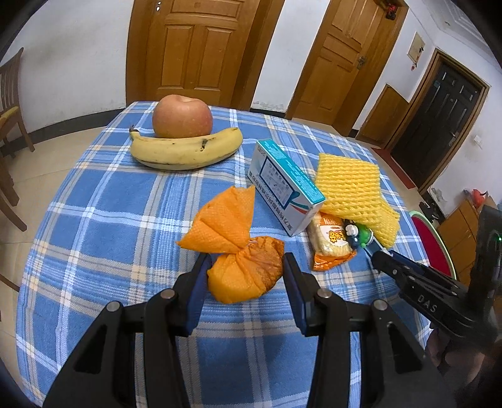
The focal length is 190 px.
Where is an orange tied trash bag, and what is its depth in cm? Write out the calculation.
Location: (248, 268)
Opposite edges: (207, 202), (268, 290)
Apparent span = sqrt((268 - 207)^2 + (290 - 202)^2) = 107 px
Actual span: about 6.2 cm
Distance from the camera = focal length * actual span / apparent span = 190 * 6.2 / 107 = 11.0 cm
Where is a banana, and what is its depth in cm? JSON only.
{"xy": [187, 153], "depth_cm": 18.3}
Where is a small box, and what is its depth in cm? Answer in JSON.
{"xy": [286, 189], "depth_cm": 16.8}
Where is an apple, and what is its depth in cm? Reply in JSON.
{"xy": [178, 115], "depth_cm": 18.4}
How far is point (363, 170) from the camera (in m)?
0.19
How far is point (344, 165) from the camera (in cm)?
19.0
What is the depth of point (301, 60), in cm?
117.6
